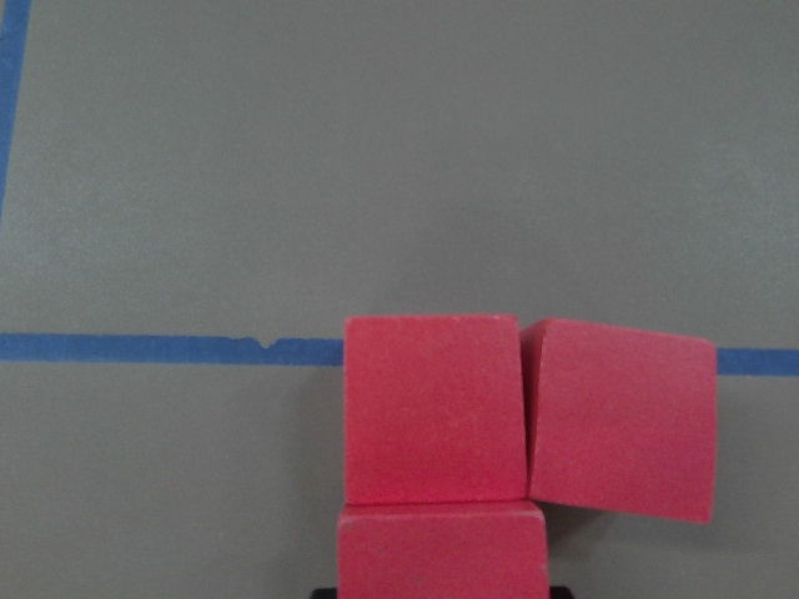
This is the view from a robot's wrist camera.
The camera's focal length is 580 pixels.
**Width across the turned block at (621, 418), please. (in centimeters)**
The turned block at (621, 418) measures 5.4 cm across.

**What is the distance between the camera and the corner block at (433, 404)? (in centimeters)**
The corner block at (433, 404) sits 16.1 cm from the camera.

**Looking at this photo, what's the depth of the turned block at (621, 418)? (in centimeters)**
The turned block at (621, 418) sits 16.2 cm from the camera.

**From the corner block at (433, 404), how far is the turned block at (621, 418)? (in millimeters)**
Measured point to point, the corner block at (433, 404) and the turned block at (621, 418) are 53 mm apart.

